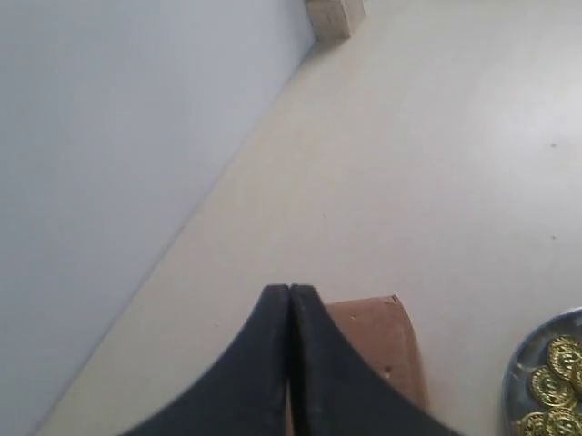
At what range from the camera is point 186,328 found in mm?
588

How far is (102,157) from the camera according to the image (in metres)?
0.57

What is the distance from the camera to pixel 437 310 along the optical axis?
47.8 cm

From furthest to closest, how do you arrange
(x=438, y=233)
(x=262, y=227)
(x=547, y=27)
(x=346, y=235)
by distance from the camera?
(x=547, y=27), (x=262, y=227), (x=346, y=235), (x=438, y=233)

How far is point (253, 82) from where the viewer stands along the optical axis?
0.81m

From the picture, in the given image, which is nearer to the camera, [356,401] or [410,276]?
[356,401]

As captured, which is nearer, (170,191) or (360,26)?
(170,191)

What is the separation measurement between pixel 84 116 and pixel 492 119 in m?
0.54

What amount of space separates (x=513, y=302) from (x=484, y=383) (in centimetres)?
8.9

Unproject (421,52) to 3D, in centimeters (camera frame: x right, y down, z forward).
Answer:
(23.5, -25.9, 80.0)

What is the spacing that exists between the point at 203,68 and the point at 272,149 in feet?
0.57

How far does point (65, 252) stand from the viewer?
55.4 centimetres

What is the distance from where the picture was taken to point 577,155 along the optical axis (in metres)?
0.54

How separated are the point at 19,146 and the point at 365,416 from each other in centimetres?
51.9

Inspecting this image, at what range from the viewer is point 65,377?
0.59m

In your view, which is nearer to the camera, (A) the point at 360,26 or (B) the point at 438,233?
(B) the point at 438,233

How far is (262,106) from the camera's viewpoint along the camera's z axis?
842 millimetres

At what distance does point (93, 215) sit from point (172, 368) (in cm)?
21.7

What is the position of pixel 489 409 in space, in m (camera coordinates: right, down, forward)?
(0.179, 0.189, 0.403)

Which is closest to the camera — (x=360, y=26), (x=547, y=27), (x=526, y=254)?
(x=526, y=254)

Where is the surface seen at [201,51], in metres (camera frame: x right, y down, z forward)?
(-0.134, -0.224, 0.686)

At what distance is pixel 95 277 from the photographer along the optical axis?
59.9 cm

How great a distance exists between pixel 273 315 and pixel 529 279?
0.45 metres
